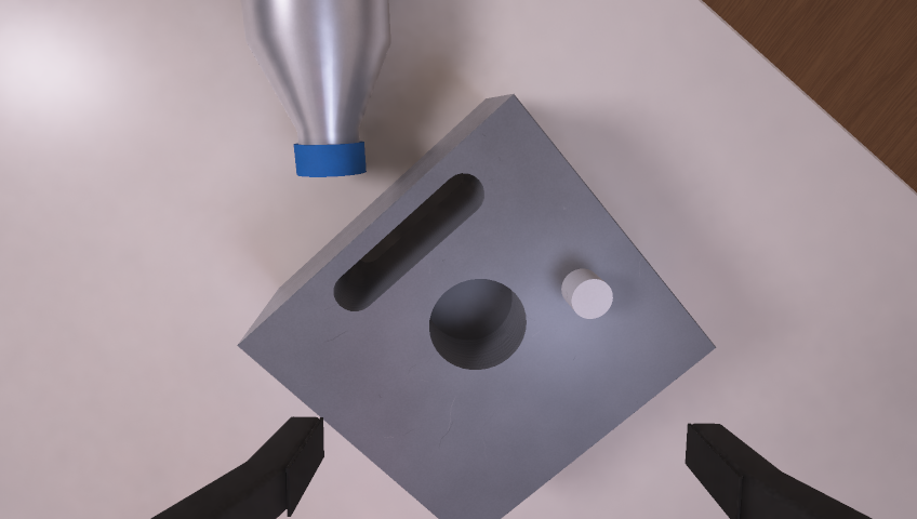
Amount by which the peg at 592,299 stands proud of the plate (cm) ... 1.4
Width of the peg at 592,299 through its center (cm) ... 1.6
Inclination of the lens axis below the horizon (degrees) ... 73
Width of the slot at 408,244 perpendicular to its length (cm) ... 1.6
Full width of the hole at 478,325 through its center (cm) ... 4.0
